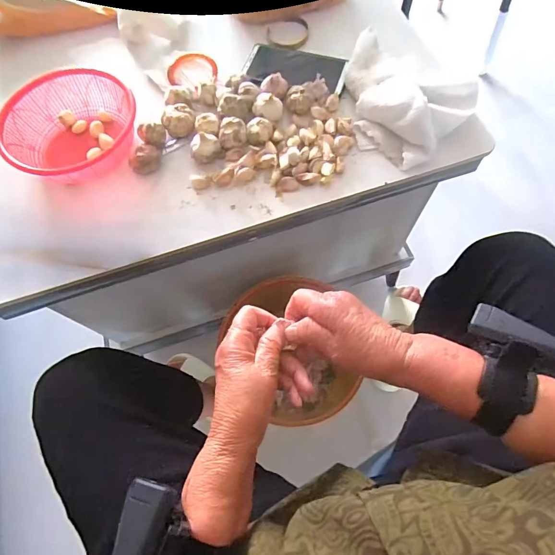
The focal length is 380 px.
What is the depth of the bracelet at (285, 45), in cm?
59.7
